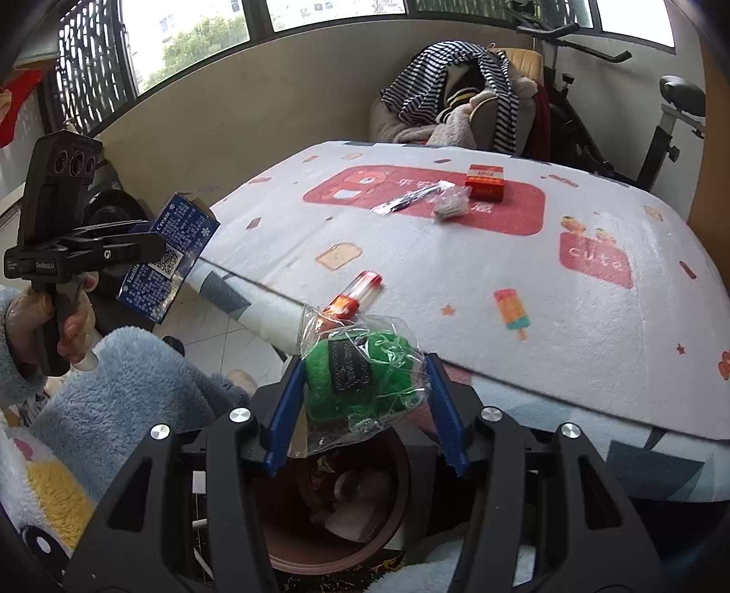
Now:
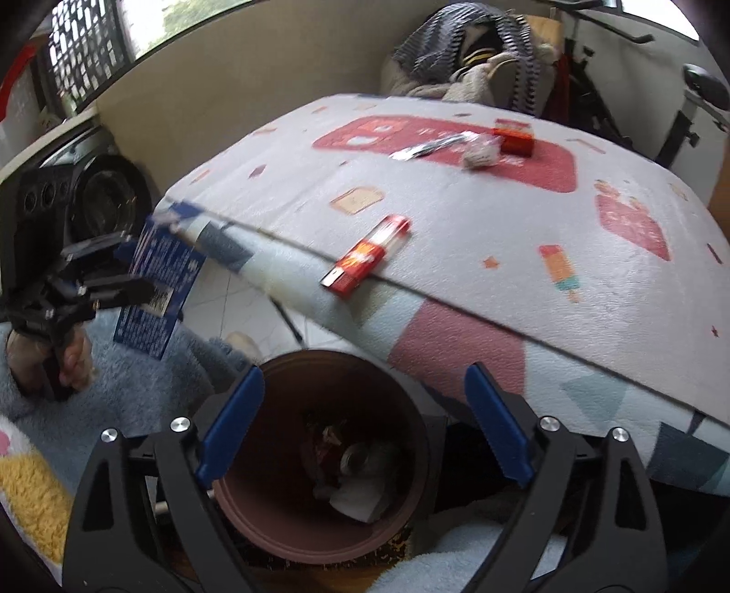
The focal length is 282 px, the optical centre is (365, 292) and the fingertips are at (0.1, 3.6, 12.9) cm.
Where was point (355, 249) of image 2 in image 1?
[334, 303]
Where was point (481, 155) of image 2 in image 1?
[450, 207]
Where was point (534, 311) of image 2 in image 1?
[484, 351]
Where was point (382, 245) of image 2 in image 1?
[356, 298]
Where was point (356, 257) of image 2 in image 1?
[334, 309]
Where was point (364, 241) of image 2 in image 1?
[341, 296]
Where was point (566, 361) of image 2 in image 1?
[510, 392]
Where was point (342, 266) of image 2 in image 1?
[323, 317]
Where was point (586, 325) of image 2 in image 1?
[532, 359]
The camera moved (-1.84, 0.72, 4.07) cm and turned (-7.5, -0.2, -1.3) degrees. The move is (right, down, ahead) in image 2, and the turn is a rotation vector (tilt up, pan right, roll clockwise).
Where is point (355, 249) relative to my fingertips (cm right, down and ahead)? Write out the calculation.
In image 1: (334, 303)
Lens distortion: small
With the camera's turn undone = (334, 303) rotated by (7.5, 0.2, 1.3) degrees = (335, 265)
Shift in x = 335 − 355 = -20 px
Pixels from centre = 335 − 365 = -30 px
Depth = (focal length × move right − pixels from centre × move ahead) / shift = (282 × (-1.84) − (-30) × 4.07) / (-20) = (-518.88 − (-122.1)) / (-20) = -396.78 / (-20) = 19.8 cm
Right of the camera = (x − centre x) × depth / focal length = (355 − 365) × 19.8 / 282 = -0.7 cm
Down from the camera = (y − centre y) × depth / focal length = (249 − 292) × 19.8 / 282 = -3.0 cm
Offset = (right, down, depth) − fingertips = (-0.7, -3.0, 19.8) − (0.1, 3.6, 12.9) = (-0.8, -6.6, 6.9) cm
Would the fingertips close on that exact spot? no
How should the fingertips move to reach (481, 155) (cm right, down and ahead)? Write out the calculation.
In image 1: (450, 207)
Lens distortion: too large to triangulate
Estimated depth ≈ 25.8 cm
Right of the camera ≈ 12.4 cm
Down from the camera ≈ -14.7 cm
Offset = (right, down, depth) − fingertips = (12.4, -14.7, 25.8) − (0.1, 3.6, 12.9) = (12.3, -18.3, 12.9) cm
Would the fingertips close on that exact spot? no
